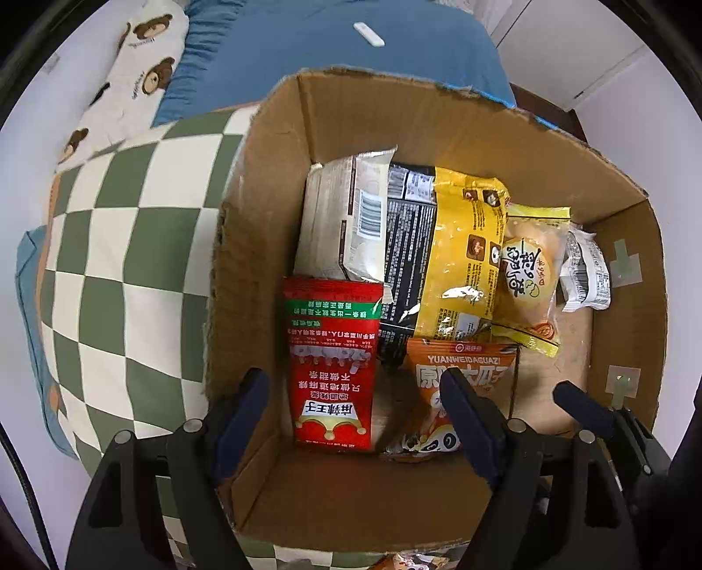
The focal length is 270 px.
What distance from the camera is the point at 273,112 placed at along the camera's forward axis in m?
0.115

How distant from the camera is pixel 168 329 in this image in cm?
19.1

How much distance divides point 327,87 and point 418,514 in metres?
0.253

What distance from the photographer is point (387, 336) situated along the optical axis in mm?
170

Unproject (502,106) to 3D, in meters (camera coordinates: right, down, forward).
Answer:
(0.092, -0.117, 0.115)

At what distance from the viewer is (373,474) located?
0.160 m

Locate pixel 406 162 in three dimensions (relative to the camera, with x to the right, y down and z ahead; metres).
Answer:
(0.042, -0.105, 0.189)

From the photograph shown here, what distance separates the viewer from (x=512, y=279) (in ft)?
0.581

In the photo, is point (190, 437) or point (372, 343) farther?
point (372, 343)

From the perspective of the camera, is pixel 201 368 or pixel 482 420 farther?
pixel 201 368

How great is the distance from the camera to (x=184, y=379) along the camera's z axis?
0.193 m

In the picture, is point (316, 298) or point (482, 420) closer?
point (482, 420)

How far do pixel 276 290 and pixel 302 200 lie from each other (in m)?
0.070

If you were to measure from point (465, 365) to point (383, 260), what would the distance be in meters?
0.085

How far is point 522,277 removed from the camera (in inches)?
6.96

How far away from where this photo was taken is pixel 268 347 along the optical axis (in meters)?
0.153

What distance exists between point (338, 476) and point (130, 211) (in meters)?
0.293

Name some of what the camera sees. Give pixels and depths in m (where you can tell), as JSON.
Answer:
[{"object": "orange sunflower-seed bag", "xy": [430, 359], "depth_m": 0.158}, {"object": "bear-print pillow", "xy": [145, 75]}, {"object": "cardboard box", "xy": [272, 183], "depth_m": 0.137}, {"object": "red packet", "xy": [333, 368], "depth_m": 0.166}, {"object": "bread bun bag", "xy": [526, 280], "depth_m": 0.176}, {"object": "black pack", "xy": [406, 244], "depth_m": 0.172}]
